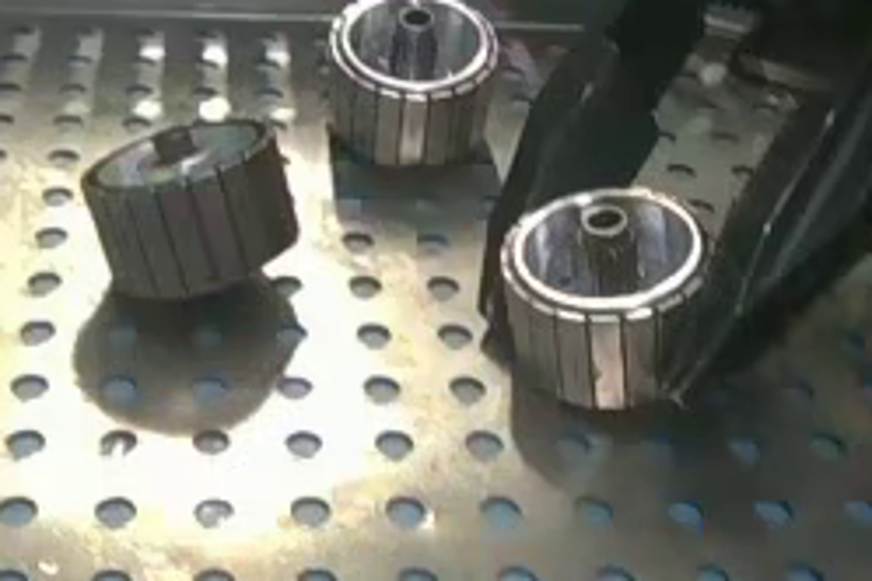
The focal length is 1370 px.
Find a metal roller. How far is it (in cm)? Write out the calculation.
Location: (190, 208)
Endpoints: (98, 240), (285, 180)
Size in the image = sqrt((285 - 98)^2 + (240 - 180)^2) = 196 px
Physical size ≈ 3.5 cm
Distance from the camera = focal length * physical size / size in the image = 1370 * 3.5 / 196 = 24.5 cm
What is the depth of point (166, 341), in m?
0.247
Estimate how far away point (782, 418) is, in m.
0.238
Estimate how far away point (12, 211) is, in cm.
27.4
